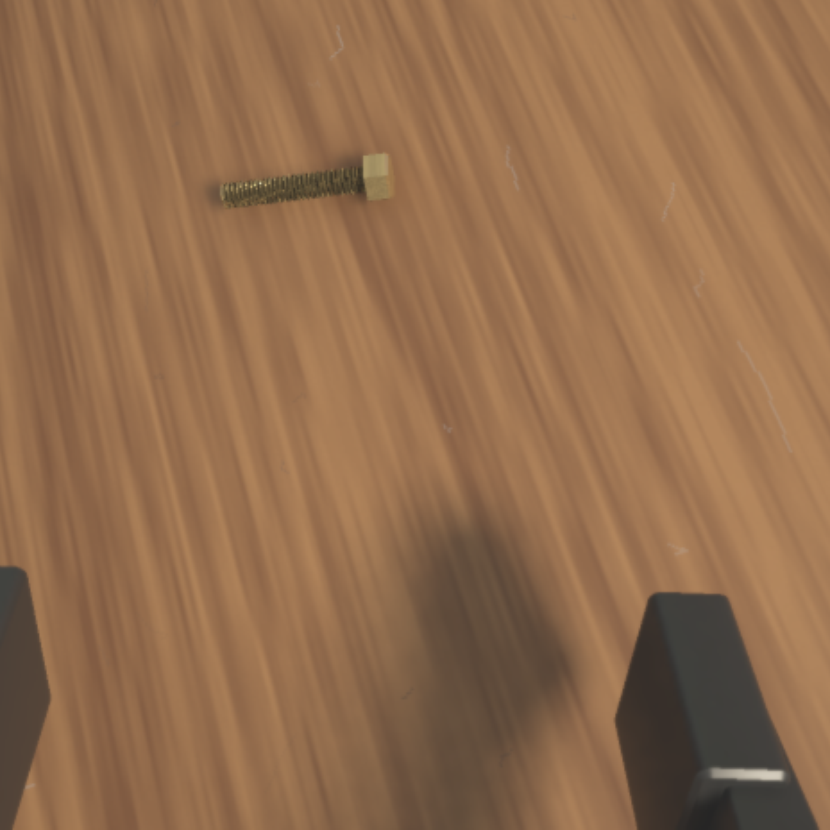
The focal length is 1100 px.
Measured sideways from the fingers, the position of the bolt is 5 mm left.
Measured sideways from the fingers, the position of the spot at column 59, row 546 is 39 mm left.
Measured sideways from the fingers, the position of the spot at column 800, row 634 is 53 mm right.
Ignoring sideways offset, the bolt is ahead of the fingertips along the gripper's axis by 70 mm.
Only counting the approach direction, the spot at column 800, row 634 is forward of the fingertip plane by 14 mm.
